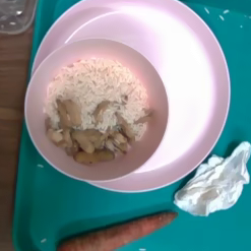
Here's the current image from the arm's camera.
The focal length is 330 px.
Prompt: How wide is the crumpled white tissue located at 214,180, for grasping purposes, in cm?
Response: 5.0

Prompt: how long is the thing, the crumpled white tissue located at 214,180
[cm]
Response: 9.1

